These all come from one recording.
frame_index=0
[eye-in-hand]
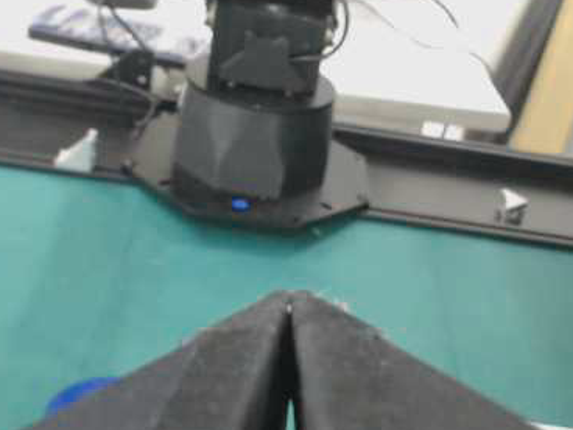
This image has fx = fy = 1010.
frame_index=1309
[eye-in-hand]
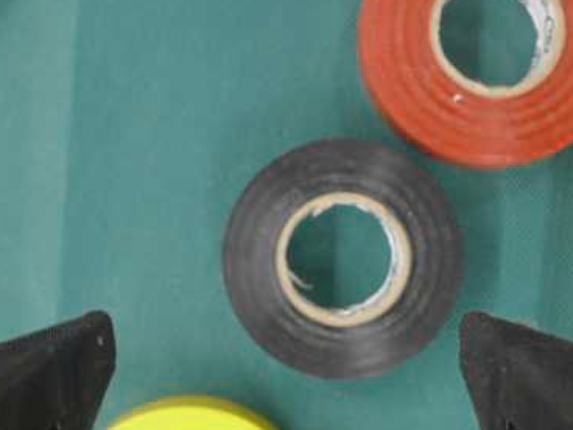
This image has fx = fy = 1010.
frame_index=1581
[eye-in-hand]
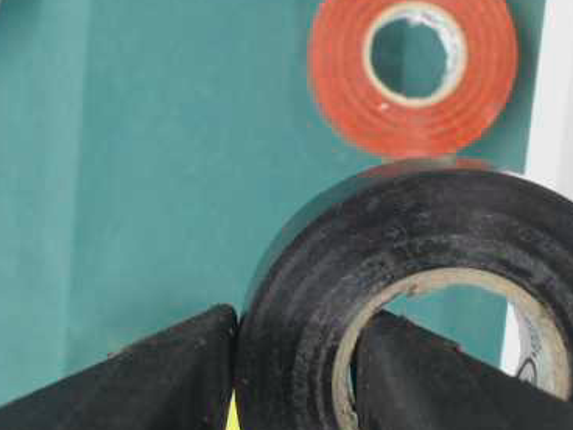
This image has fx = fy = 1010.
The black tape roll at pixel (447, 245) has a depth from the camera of 14.5 centimetres.
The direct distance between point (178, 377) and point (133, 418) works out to 1.5 centimetres.
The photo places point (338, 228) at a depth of 14.4 centimetres.
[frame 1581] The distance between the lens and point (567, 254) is 14.6 centimetres.
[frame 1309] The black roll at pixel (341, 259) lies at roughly 28.8 centimetres from the camera.
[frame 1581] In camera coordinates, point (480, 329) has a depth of 37.6 centimetres.
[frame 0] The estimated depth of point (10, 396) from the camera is 55.5 centimetres.
